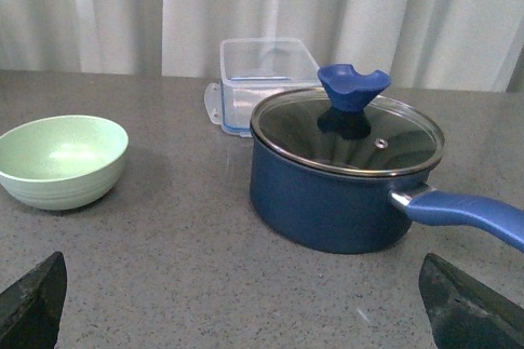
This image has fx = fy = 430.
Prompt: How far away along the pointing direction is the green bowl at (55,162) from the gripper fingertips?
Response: approximately 13.5 in

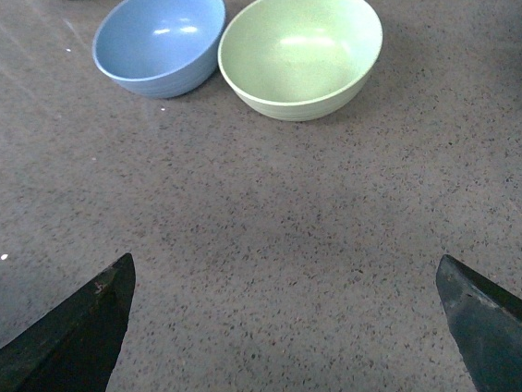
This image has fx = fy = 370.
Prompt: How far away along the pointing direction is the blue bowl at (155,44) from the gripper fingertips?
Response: approximately 13.7 in

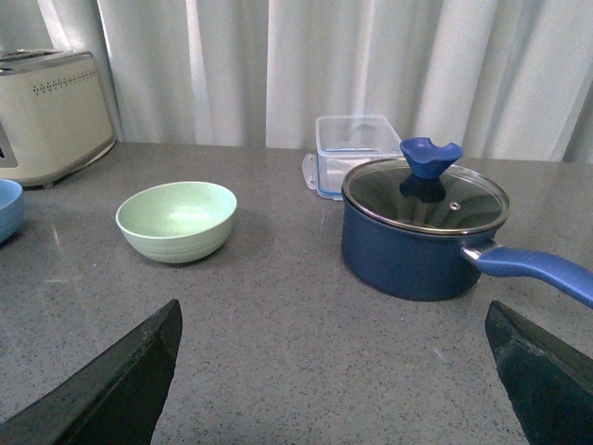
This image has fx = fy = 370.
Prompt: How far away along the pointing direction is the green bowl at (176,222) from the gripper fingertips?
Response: approximately 13.6 in

